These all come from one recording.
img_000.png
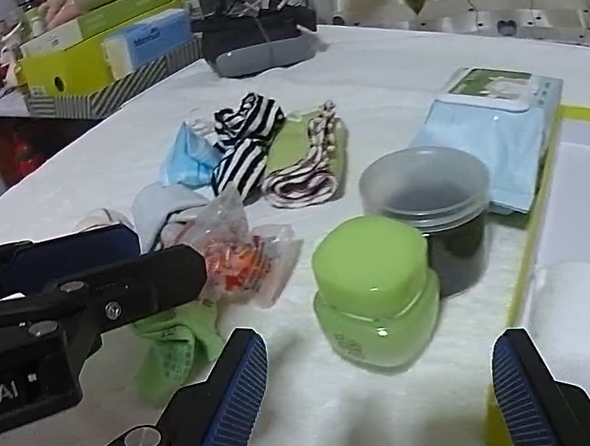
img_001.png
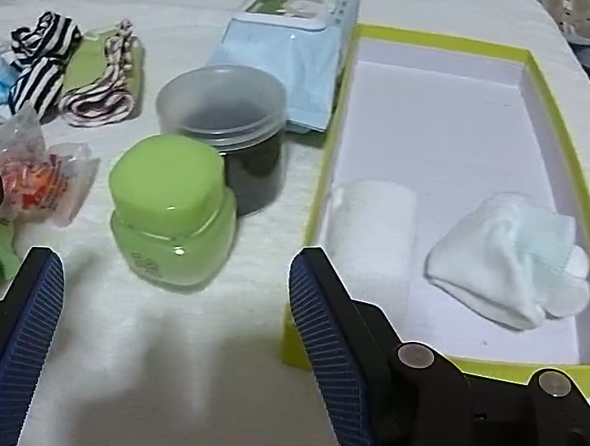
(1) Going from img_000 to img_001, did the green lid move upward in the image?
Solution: yes
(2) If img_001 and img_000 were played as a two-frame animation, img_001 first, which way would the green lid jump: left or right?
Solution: right
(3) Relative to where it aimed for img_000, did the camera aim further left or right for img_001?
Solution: right
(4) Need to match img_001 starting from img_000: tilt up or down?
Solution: down
